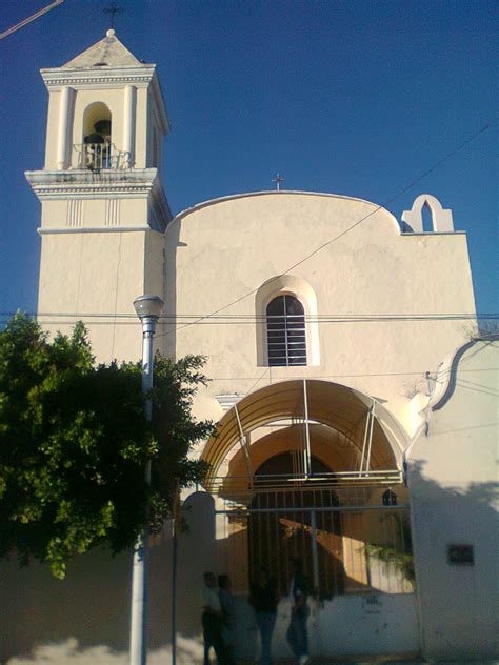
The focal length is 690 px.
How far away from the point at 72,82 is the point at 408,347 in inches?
418

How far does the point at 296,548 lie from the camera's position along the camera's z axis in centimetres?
1054

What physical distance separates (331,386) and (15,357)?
6.11 m

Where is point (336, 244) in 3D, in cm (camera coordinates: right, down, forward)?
(200, -203, 1584)

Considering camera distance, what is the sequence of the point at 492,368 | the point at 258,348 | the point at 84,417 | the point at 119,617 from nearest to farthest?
1. the point at 84,417
2. the point at 119,617
3. the point at 492,368
4. the point at 258,348

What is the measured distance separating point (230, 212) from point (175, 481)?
8295 millimetres

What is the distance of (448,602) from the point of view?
10305 millimetres

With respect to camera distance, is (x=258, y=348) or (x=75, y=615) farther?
(x=258, y=348)

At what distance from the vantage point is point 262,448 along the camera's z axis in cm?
1716

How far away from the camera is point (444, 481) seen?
1096 cm

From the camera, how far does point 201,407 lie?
574 inches

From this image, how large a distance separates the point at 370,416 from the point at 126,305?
19.3ft

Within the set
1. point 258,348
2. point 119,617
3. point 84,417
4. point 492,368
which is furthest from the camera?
point 258,348

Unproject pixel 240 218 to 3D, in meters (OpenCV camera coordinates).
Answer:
(-0.21, -2.67, 16.08)

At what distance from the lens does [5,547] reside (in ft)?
28.1

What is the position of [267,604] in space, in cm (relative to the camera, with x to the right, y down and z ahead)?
(26, 384, 969)

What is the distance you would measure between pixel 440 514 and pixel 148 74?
1273 cm

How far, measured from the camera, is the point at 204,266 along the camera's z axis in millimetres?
15648

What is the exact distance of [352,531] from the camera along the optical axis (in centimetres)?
1138

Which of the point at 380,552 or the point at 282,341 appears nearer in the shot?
the point at 380,552

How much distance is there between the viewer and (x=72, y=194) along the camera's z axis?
1600 cm

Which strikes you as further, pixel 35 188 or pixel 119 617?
pixel 35 188

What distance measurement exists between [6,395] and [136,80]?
11706mm
